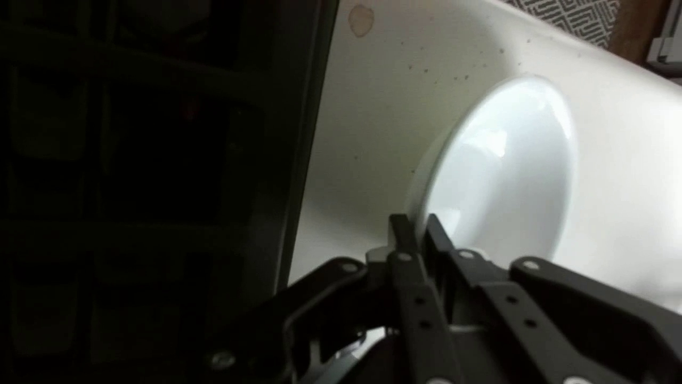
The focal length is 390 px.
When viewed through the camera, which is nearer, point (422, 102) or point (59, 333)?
point (59, 333)

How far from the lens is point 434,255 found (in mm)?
141

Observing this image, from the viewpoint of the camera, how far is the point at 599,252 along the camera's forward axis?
314 mm

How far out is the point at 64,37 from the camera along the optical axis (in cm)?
10.5

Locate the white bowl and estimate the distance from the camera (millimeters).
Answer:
(506, 176), 222 millimeters

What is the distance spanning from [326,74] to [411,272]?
0.327 feet

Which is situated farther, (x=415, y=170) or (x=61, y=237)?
(x=415, y=170)

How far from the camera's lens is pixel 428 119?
0.206 m

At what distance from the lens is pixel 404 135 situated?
0.202 meters

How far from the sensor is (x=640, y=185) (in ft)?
1.034

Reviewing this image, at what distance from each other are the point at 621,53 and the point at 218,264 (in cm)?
203.2

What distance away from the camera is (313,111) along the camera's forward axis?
175mm

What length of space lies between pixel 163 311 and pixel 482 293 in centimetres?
13.6

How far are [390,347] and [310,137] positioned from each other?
11.1 cm

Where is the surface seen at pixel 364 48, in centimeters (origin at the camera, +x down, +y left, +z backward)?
(-6.7, -1.0, -17.9)

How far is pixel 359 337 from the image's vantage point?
124 mm

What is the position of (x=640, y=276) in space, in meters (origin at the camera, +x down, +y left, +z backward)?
(0.075, -0.270, -0.356)

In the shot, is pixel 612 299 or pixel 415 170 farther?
pixel 415 170
